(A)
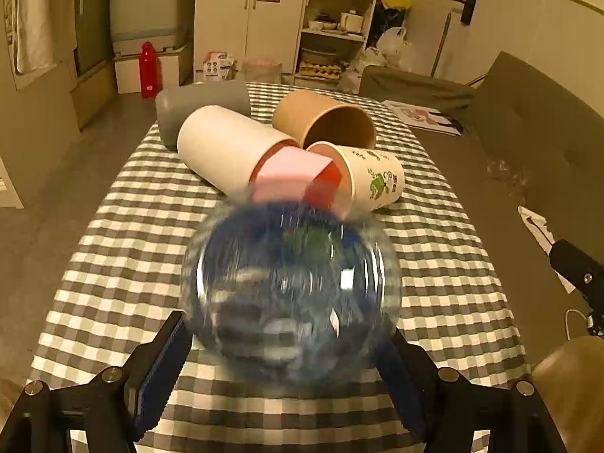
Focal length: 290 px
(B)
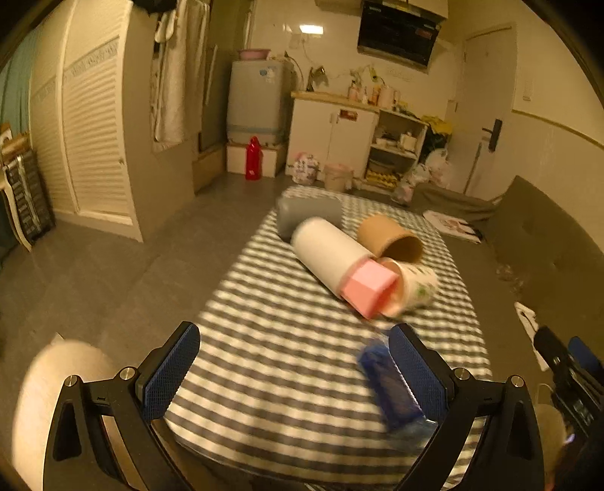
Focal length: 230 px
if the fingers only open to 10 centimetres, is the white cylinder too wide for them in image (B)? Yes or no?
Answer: No
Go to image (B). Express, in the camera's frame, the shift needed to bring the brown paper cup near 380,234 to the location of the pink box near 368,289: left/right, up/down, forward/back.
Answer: Left 4.0 centimetres; down 6.7 centimetres; back 6.3 centimetres
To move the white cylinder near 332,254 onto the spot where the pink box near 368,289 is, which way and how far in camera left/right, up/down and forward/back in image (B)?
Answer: Right 3.5 centimetres; down 3.8 centimetres; back 3.4 centimetres
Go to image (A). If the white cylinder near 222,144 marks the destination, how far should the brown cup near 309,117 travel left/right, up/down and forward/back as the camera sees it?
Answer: Left 7.3 centimetres; down 3.3 centimetres; back 1.9 centimetres
